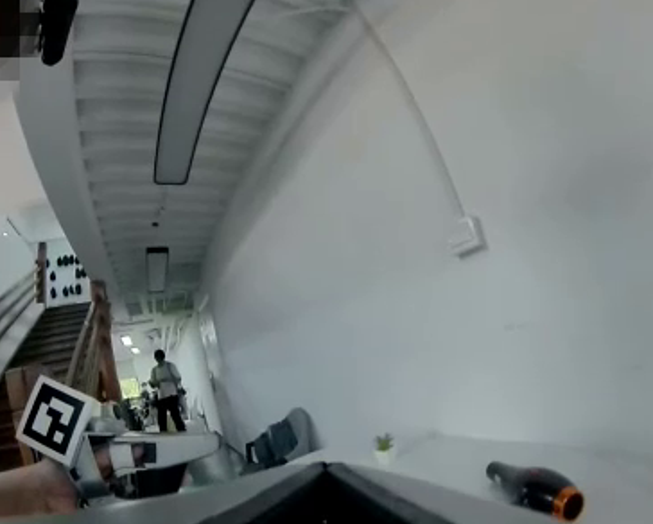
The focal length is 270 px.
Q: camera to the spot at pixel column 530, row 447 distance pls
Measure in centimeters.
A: I'd say 46.5 centimeters.
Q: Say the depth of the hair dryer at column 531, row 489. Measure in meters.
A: Estimated at 0.265 meters.
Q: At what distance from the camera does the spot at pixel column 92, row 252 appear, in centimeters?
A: Close to 207.2 centimeters.
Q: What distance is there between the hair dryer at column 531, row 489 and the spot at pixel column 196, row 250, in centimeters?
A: Estimated: 341.5 centimeters.
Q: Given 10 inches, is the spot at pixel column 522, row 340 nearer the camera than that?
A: no
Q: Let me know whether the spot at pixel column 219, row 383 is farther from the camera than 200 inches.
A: no
